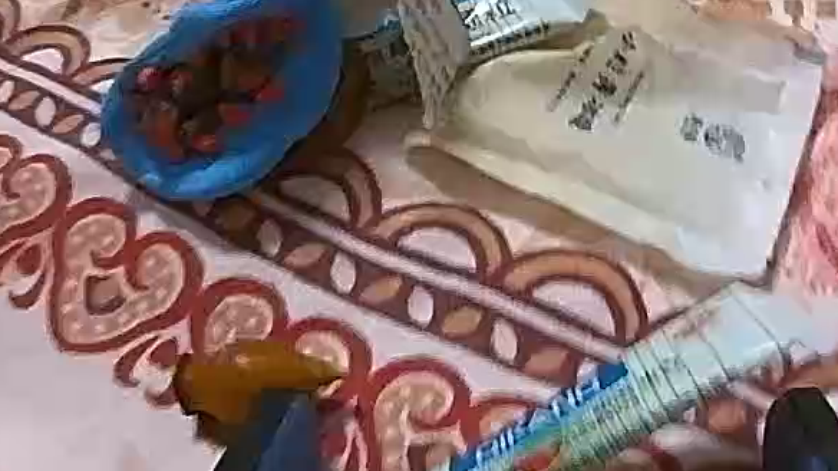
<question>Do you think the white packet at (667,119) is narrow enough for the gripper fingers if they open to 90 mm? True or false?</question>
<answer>true</answer>
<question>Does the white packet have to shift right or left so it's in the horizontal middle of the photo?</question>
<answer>left</answer>
